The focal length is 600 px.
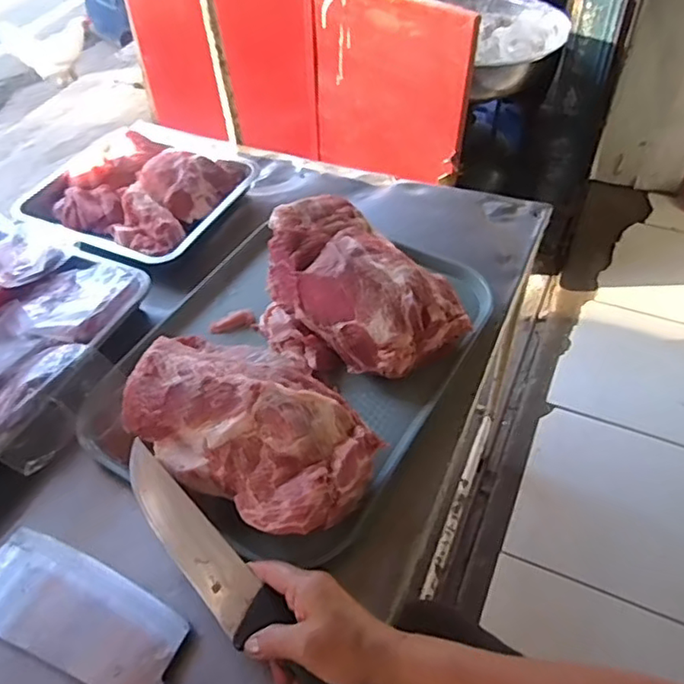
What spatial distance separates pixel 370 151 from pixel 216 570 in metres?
1.263

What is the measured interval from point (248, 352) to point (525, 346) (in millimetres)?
1192

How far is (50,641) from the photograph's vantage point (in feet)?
1.744

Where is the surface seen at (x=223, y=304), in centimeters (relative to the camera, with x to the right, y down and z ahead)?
(-15.4, -4.9, 77.3)

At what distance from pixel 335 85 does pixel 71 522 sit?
1253mm

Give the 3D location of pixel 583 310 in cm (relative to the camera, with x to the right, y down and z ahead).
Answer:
(65.9, -8.6, 162.9)

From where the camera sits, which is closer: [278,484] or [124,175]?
[278,484]

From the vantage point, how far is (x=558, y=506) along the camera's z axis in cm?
129.8

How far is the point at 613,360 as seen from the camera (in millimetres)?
1503

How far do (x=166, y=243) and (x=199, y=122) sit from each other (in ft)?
3.789

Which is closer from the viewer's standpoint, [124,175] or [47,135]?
[124,175]

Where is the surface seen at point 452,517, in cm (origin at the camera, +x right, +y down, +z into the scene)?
(20.1, 32.1, 108.8)

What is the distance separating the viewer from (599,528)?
1.252 metres

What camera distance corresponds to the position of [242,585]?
50.9 cm

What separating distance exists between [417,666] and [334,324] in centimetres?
34.3

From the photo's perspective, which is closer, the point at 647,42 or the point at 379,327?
the point at 379,327

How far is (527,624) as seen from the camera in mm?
1165

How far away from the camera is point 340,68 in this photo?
1468mm

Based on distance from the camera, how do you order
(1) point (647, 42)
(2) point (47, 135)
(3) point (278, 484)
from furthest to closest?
(2) point (47, 135), (1) point (647, 42), (3) point (278, 484)

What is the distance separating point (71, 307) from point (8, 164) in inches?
78.62

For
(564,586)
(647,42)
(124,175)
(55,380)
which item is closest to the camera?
(55,380)

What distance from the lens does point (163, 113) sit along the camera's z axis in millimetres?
1878

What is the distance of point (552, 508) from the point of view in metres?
1.304
